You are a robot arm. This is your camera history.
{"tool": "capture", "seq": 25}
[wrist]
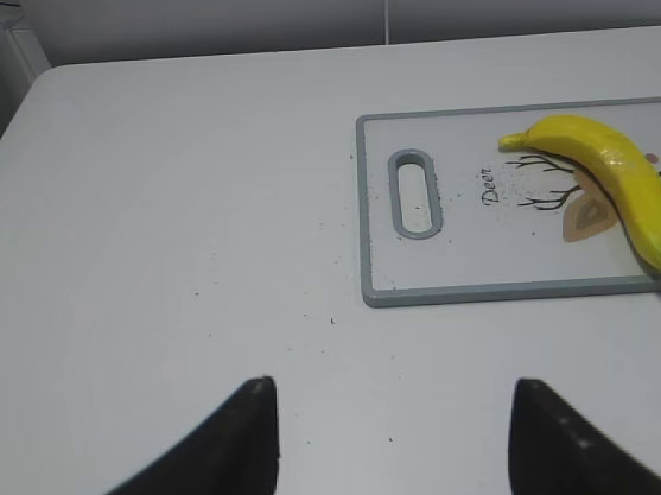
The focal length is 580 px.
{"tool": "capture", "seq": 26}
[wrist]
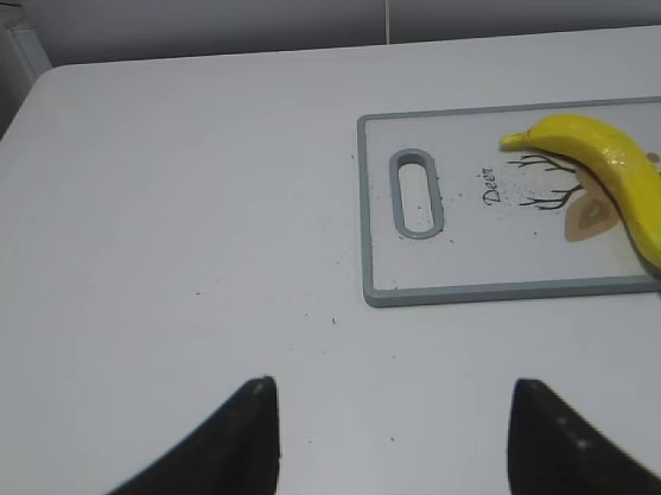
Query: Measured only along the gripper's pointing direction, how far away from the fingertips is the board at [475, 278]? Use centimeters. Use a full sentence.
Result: The remaining forward travel before the fingers are even with the board at [475, 278] is 29.5 cm.
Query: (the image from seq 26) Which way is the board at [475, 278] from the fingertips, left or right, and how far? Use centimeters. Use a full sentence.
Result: Measured sideways from the fingers, the position of the board at [475, 278] is 6.3 cm right.
